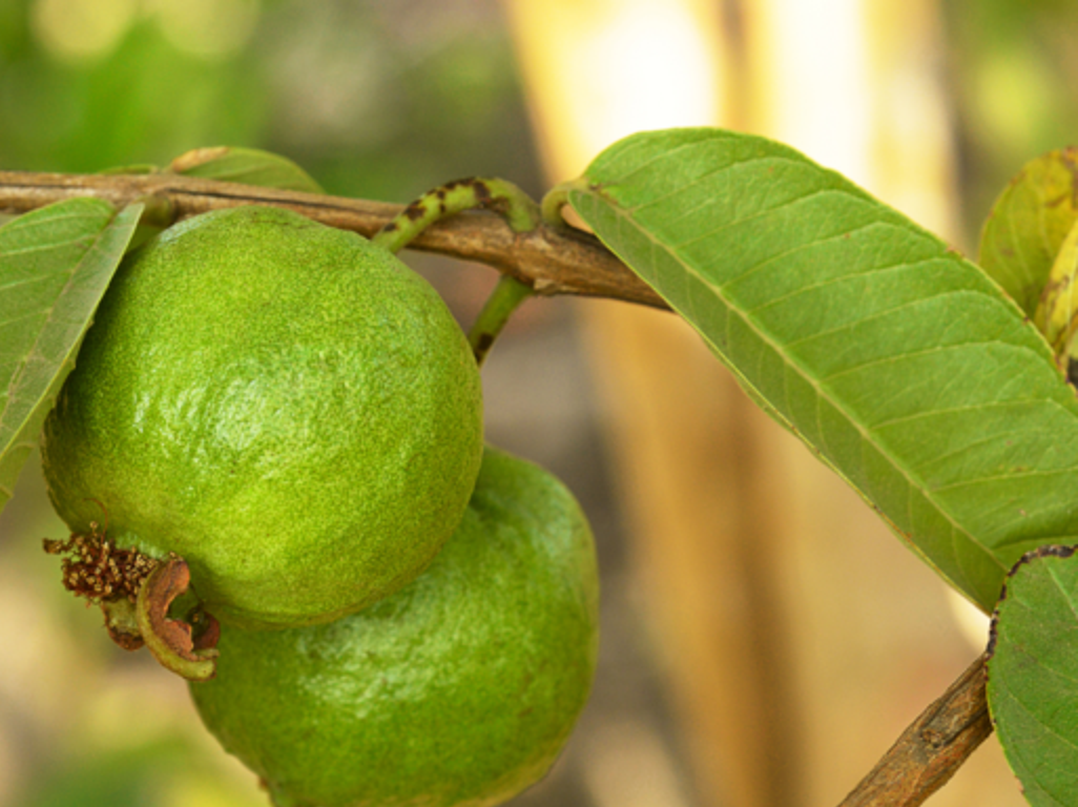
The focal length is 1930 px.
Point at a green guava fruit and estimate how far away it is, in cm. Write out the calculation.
Position in the image: (270, 417)
Opposite edges: (76, 362), (475, 476)
Size in pixels = √((475 - 76)² + (476 - 362)²) = 415 px
Real size ≈ 5.4 cm
Distance from the camera = focal length × real size / size in pixels = 1930 × 5.4 / 415 = 25.1 cm
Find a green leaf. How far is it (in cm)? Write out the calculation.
Position in the image: (246, 169)
Opposite edges: (175, 158), (322, 188)
Size in pixels = √((322 - 175)² + (188 - 158)²) = 150 px
Real size ≈ 2.3 cm
Distance from the camera = focal length × real size / size in pixels = 1930 × 2.3 / 150 = 29.6 cm
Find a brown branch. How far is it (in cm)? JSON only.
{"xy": [204, 194], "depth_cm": 27.4}
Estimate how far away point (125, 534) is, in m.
0.26
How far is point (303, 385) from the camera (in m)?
0.24
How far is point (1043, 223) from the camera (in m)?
0.30
